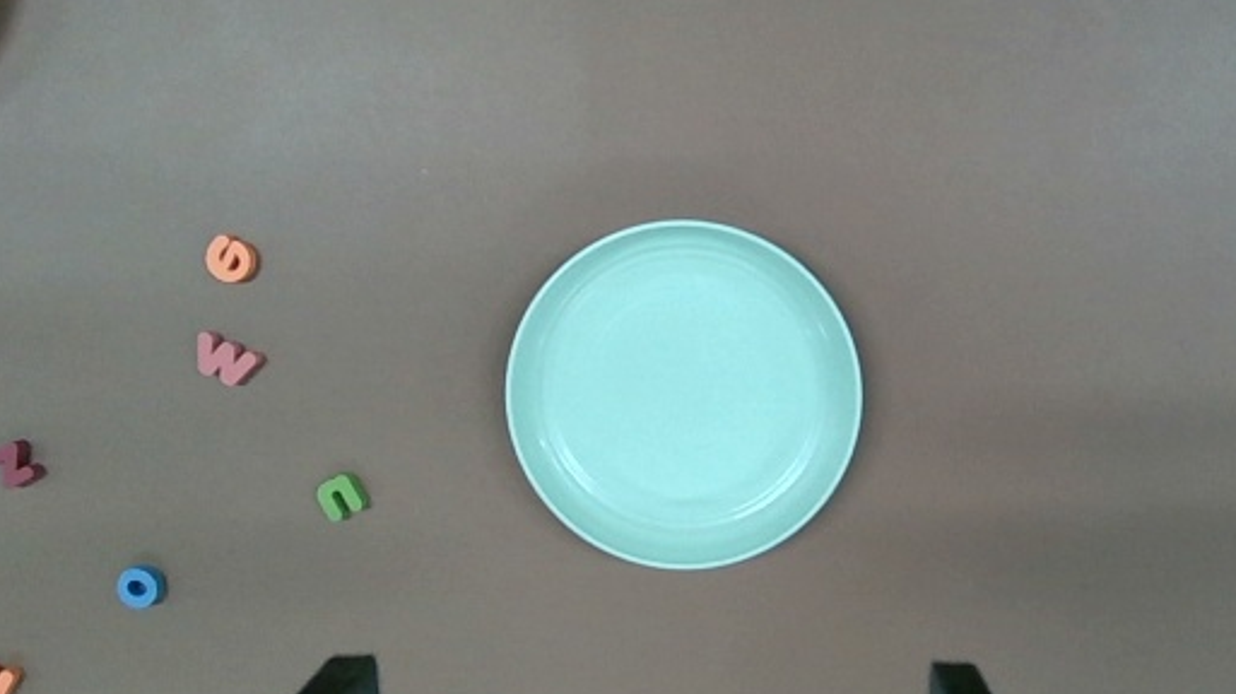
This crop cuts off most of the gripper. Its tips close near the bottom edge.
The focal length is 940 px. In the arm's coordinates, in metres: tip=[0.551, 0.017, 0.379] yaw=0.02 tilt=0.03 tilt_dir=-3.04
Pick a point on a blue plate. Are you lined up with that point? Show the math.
Blue plate: pixel (683, 389)
Where the gripper would land: (716, 370)
Error right in the image ~ -0.019 m
Error up in the image ~ -0.011 m
Image right, in the arm's axes = (cos(yaw), sin(yaw)) = (cos(0.02), sin(0.02)) = (1.000, 0.020)
Image up, in the arm's axes = (-sin(yaw), cos(yaw)) = (-0.020, 1.000)
Move = error right * image right + error up * image up = -0.019 * (1.000, 0.020) + (-0.011) * (-0.020, 1.000) = (-0.019, -0.011) m
New position = tip + move = (0.551, 0.017) + (-0.019, -0.011) = (0.532, 0.006) m
Length of the move = sqrt((-0.019)**2 + (-0.011)**2) = 0.022 m
Lined up (within 0.02 m)? 0.022 >= 0.02, so no
